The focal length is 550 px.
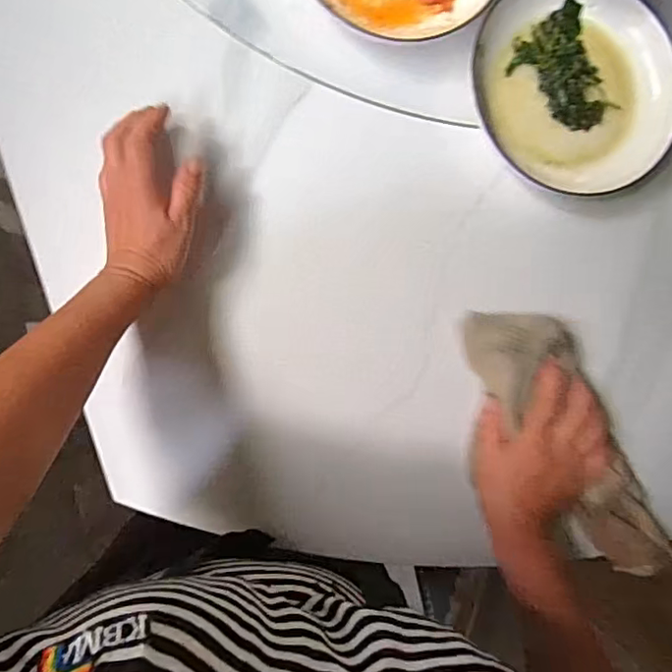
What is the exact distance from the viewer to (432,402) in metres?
0.501

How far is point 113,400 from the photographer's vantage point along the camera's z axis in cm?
45.8

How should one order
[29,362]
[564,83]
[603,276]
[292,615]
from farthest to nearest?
[603,276] > [564,83] > [29,362] > [292,615]

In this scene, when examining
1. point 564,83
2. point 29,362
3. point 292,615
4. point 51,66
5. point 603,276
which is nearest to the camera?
point 292,615

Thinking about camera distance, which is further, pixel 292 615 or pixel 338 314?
pixel 338 314

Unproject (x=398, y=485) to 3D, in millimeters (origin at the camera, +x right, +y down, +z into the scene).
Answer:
(53, 128, 491)

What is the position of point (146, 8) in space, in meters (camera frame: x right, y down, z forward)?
(-0.168, -0.292, 0.466)

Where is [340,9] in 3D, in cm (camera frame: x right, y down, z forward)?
(0.4, -29.6, 47.9)

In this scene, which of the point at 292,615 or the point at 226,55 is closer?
the point at 292,615

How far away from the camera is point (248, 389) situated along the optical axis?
488 mm

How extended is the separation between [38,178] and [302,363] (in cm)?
27.3

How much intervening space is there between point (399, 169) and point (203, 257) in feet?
0.635

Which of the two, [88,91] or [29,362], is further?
[88,91]

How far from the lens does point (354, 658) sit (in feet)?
0.854

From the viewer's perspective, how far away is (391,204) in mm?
502

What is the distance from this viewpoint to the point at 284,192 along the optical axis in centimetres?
48.4

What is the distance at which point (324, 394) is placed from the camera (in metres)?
0.501

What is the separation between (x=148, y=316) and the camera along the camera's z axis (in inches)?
18.20

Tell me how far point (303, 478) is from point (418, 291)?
195mm

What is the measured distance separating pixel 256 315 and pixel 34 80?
27.2 centimetres

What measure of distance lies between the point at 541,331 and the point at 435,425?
12.2cm

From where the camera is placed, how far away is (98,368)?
0.379 meters

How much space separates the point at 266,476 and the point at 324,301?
0.161 meters
